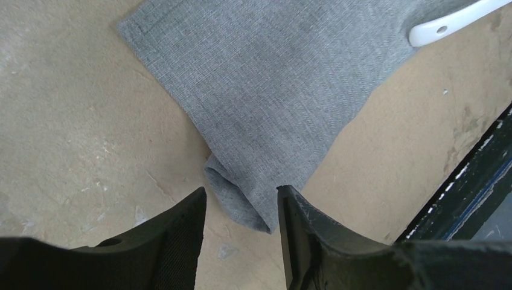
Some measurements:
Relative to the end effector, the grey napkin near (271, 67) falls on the right.
